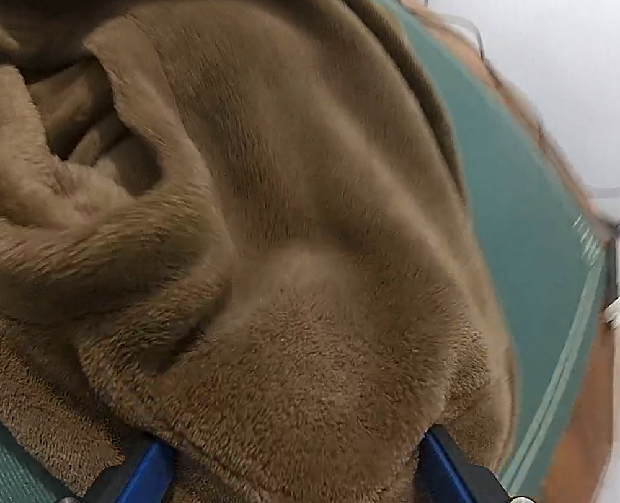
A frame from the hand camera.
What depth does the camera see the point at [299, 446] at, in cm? 8.8
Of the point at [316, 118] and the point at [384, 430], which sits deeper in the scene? point at [316, 118]
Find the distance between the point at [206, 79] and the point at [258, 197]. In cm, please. 5.0
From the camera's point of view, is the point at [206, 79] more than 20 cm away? no
